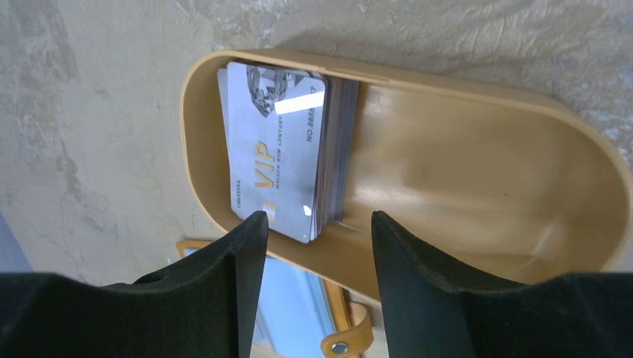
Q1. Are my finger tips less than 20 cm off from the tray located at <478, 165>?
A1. Yes

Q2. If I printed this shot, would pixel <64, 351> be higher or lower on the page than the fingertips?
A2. Lower

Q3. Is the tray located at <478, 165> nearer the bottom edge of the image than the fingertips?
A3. No

